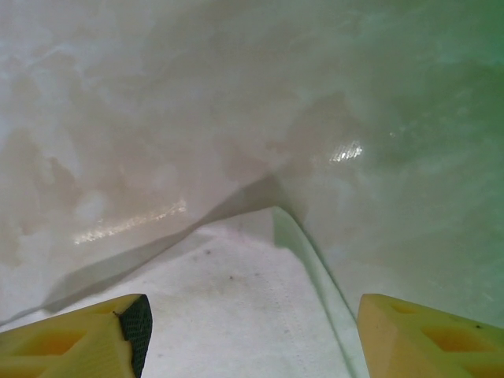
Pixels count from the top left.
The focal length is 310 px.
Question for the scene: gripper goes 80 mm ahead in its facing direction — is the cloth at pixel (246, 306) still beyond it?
no
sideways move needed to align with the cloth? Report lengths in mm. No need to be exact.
left by 3 mm
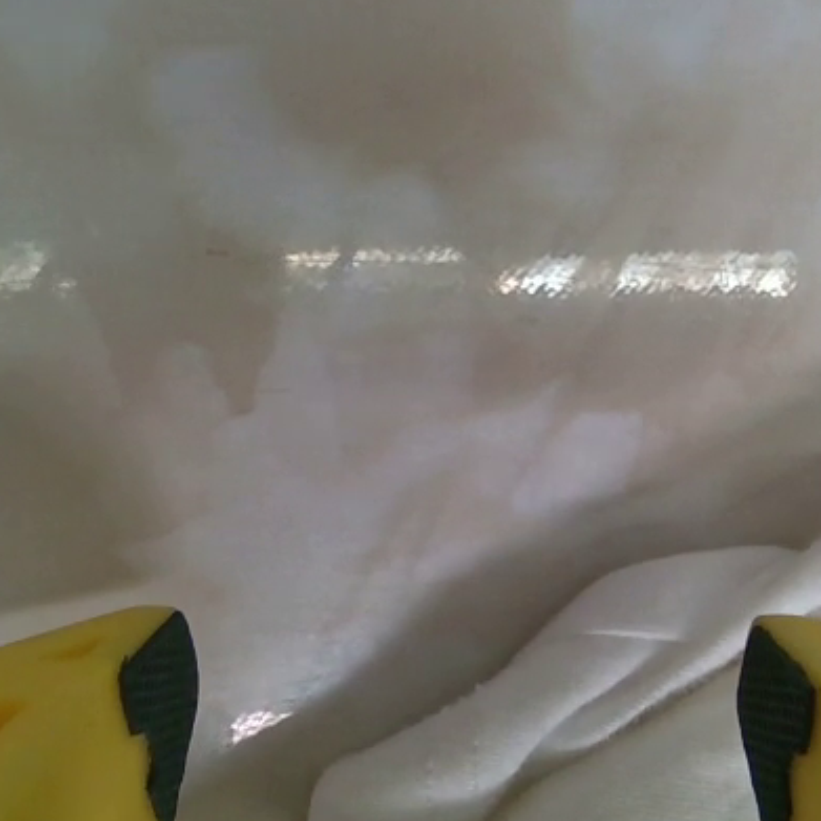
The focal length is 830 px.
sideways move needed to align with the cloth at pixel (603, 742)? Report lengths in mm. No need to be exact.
right by 20 mm
